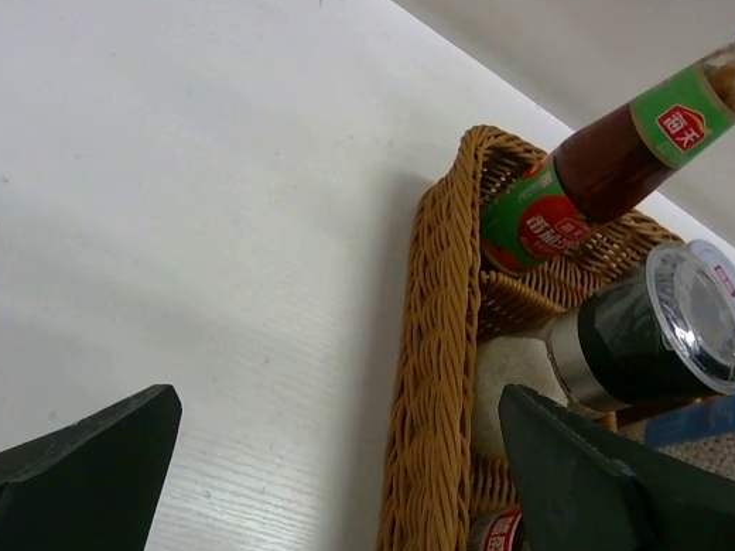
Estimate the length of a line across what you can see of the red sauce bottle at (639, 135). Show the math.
True size ≈ 4.1 cm
Edges: (619, 107), (668, 175)
Size in the image = √((668 - 619)² + (175 - 107)²) = 84 px
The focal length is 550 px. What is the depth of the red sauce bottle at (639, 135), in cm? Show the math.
Depth = focal length · true size / size in the image = 550 · 4.1 / 84 = 26.8 cm
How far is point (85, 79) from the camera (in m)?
0.282
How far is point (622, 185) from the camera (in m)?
0.279
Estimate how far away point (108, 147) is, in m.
0.272
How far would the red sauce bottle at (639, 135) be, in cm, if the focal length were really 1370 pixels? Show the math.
Depth = focal length · true size / size in the image = 1370 · 4.1 / 84 = 66.9 cm
